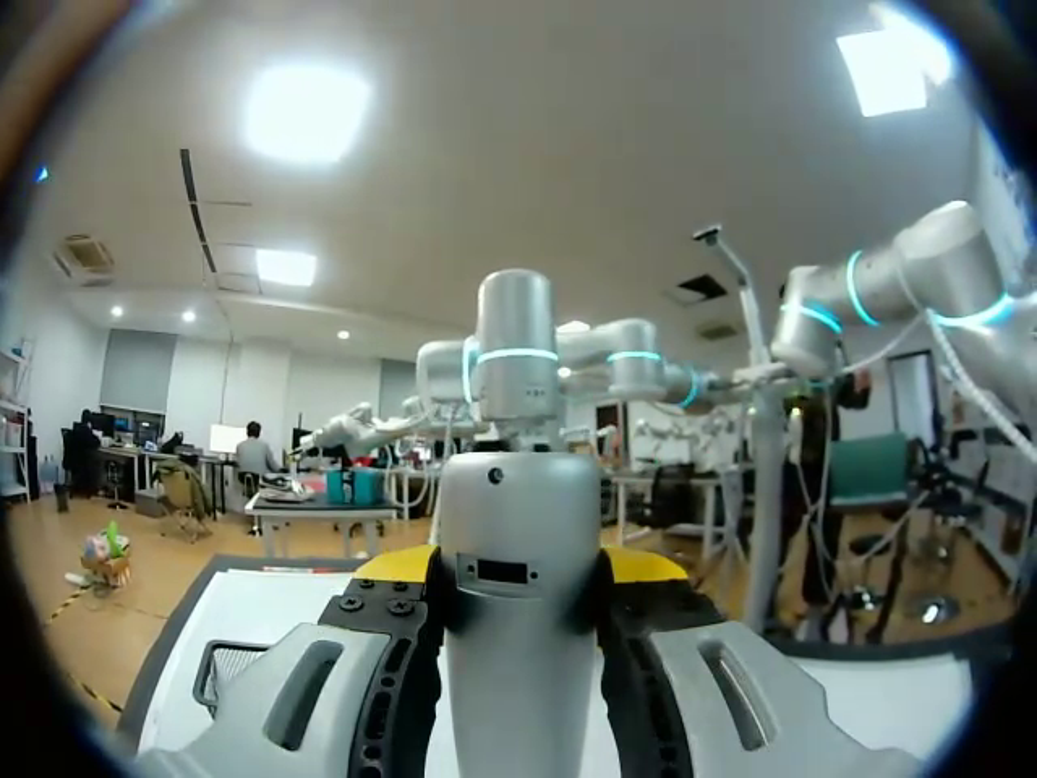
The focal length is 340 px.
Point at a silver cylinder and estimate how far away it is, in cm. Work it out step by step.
Pixel: (516, 373)
Edges: (479, 346), (555, 343)
Apparent size = sqrt((555 - 479)**2 + (346 - 343)**2) = 76 px
Physical size ~ 9.2 cm
Depth = focal length * physical size / apparent size = 340 * 9.2 / 76 = 41.2 cm
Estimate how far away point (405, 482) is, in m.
4.579
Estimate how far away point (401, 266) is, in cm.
280.6
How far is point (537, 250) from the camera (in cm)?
266.4
